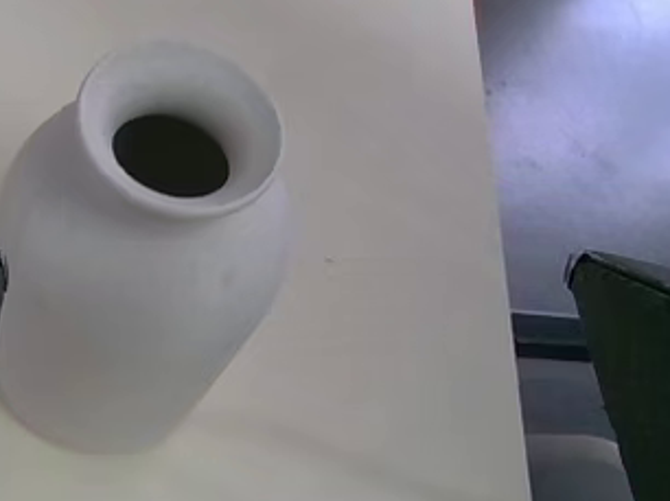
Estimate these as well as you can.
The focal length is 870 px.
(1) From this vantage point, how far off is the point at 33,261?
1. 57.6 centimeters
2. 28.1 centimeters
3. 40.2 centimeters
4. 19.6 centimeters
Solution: 4
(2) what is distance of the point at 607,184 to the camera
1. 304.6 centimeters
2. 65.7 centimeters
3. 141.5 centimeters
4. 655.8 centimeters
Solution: 3
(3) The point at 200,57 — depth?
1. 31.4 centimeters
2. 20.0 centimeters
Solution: 2
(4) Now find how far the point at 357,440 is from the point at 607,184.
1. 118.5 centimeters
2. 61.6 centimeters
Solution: 1
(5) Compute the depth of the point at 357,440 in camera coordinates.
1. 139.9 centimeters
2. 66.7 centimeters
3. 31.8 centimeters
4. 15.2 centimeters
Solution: 3
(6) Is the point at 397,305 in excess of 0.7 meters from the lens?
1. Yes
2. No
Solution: 2
